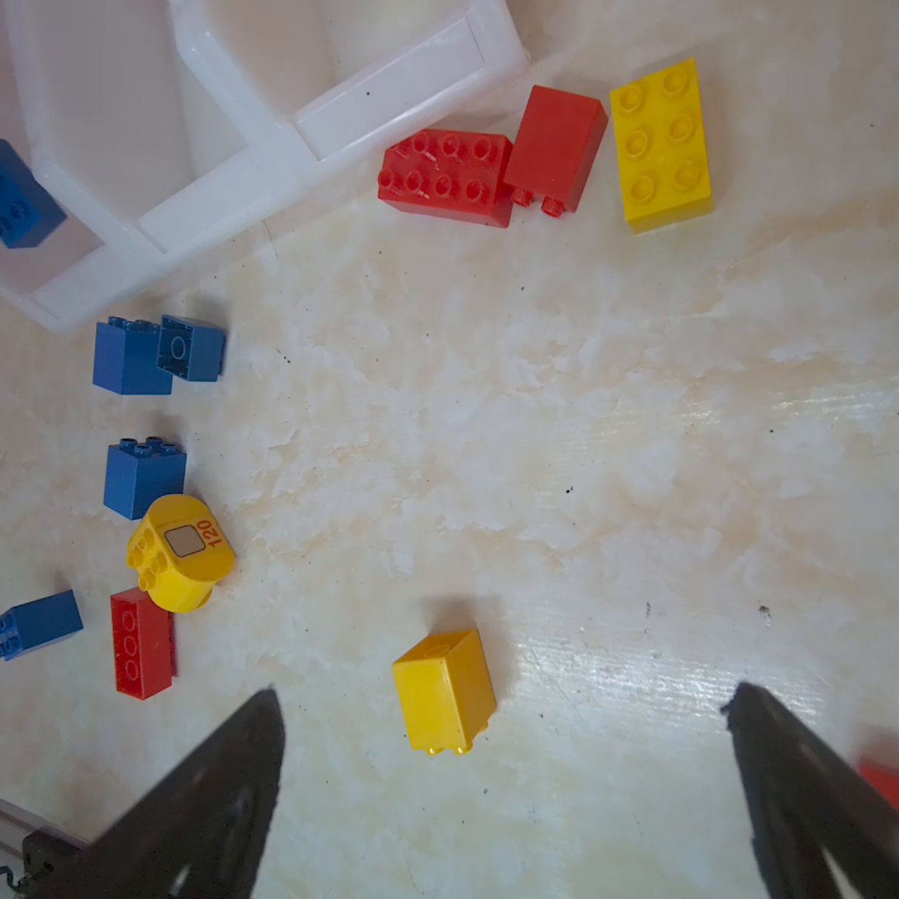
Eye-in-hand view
To drag the six-stud blue brick at <37, 622> away from the yellow lego at <667, 192>, should I pull it rightward in the picture?

no

If one person said the six-stud blue brick at <37, 622> is left of the yellow lego at <667, 192> and another said the yellow lego at <667, 192> is left of the six-stud blue brick at <37, 622>, which claim would be right, the first claim or the second claim?

the first claim

A laser rangefinder at the camera fires one pulse that strikes both the yellow lego at <667, 192> and the yellow plastic brick at <177, 554>. Does the reflection off the yellow lego at <667, 192> come back earlier?

yes

Assuming they are the same real size, which would fill more of this camera's frame, the yellow lego at <667, 192> or the six-stud blue brick at <37, 622>?

the yellow lego

